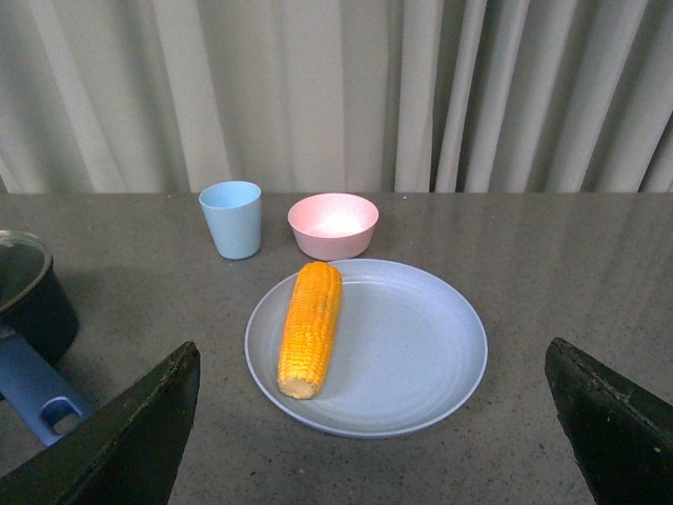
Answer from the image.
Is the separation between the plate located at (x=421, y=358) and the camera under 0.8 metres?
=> yes
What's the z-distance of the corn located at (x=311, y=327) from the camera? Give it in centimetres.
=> 37.6
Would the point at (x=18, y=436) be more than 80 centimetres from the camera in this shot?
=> no
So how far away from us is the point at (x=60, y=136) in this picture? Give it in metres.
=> 0.703
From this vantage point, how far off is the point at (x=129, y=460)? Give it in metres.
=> 0.071
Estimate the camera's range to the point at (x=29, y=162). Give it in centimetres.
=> 70.6
